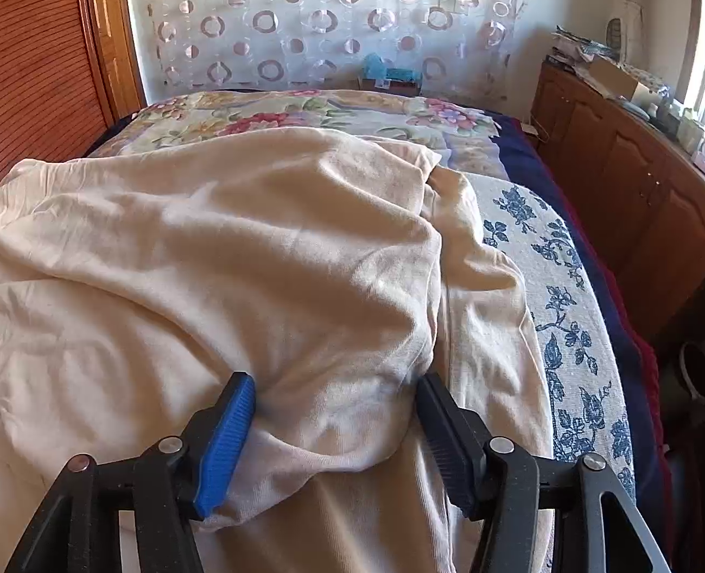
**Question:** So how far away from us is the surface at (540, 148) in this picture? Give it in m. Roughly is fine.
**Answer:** 1.57

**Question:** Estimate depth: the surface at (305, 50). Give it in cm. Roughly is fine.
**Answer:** 152

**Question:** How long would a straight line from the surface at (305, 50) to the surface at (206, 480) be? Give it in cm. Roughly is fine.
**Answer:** 199

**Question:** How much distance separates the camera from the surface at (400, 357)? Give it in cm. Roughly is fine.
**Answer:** 12

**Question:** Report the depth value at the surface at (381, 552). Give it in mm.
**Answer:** 93

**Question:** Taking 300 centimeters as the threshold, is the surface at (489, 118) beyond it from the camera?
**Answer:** no

